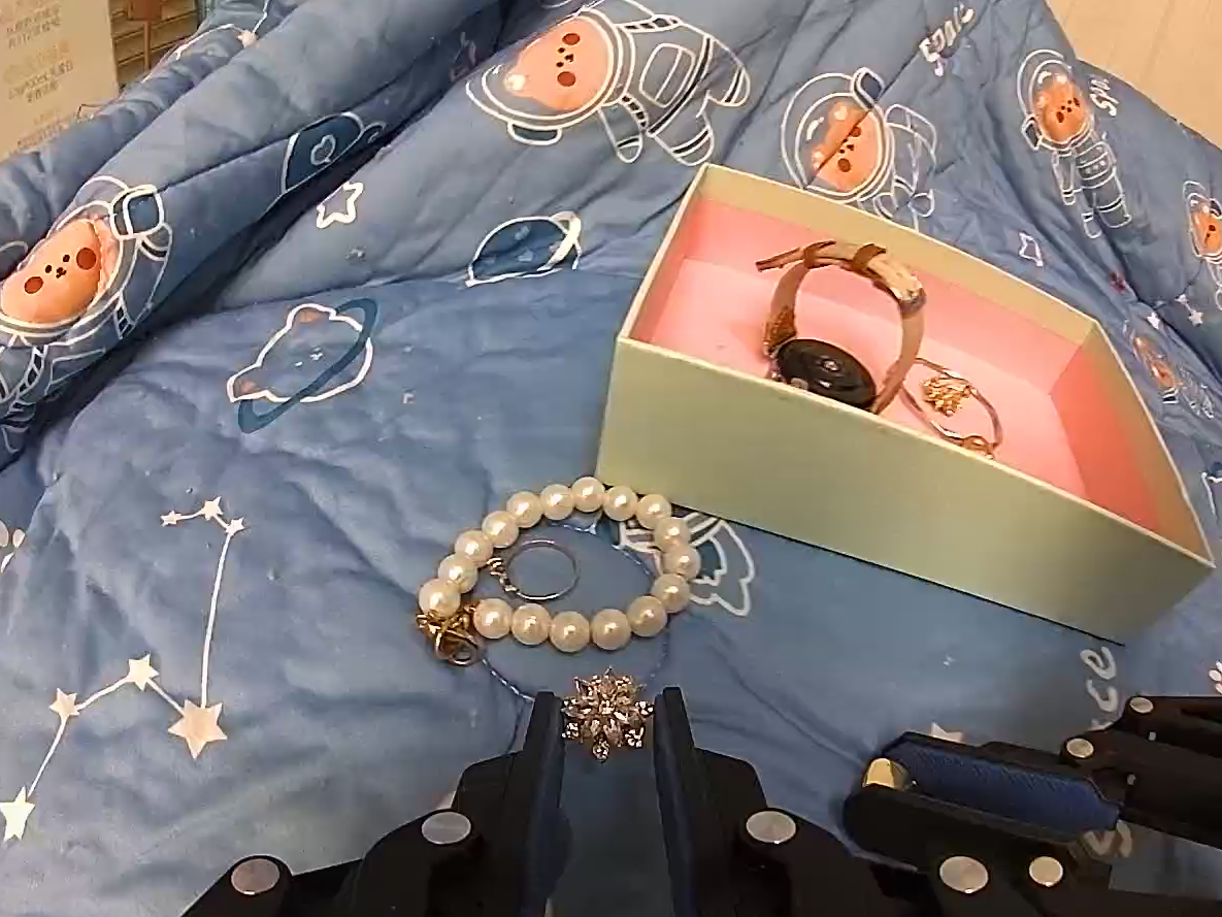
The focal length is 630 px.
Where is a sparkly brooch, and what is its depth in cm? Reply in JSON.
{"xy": [604, 714], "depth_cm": 13.3}
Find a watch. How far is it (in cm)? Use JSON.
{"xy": [811, 364], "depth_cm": 21.4}
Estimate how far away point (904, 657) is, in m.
0.157
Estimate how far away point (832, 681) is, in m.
0.151
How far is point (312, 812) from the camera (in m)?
0.110
